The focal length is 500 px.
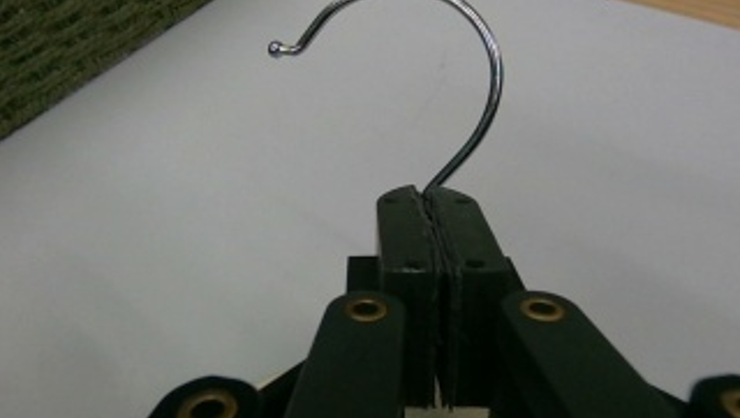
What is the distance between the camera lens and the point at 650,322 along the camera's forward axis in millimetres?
168

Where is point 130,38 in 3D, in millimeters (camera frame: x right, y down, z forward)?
(-143, -103, 300)

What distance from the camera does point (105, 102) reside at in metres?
0.281

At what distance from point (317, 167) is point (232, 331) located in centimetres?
8.2

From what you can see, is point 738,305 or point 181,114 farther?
point 181,114

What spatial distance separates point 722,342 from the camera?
0.160 m

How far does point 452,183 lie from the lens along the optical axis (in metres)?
0.215

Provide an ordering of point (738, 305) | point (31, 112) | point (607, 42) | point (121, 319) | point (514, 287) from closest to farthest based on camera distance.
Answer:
point (514, 287)
point (738, 305)
point (121, 319)
point (607, 42)
point (31, 112)

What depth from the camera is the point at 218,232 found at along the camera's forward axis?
0.708ft

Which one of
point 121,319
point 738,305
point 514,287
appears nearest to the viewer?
point 514,287

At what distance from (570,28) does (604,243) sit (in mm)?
136

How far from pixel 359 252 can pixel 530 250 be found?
66 mm

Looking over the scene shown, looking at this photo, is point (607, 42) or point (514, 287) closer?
point (514, 287)

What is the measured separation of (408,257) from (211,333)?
0.415ft

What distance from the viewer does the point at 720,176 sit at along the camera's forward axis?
198 millimetres

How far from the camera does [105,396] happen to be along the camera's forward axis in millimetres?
179

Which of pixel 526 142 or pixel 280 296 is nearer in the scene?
pixel 280 296

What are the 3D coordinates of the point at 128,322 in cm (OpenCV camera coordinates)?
(-9.3, 4.4, 19.5)

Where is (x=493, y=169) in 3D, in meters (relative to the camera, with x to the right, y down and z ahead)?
(0.053, -0.017, 0.216)

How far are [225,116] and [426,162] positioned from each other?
110 mm

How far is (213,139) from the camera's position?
251mm

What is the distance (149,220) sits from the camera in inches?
8.87

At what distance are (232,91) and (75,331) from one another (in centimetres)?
14.0
